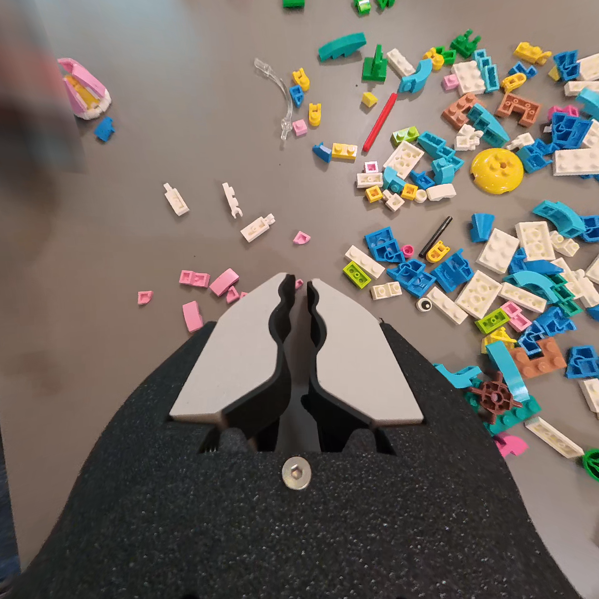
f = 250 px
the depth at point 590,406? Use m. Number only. 0.13
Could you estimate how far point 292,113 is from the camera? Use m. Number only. 0.17
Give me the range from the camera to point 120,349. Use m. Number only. 0.15
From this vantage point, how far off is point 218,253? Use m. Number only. 0.16
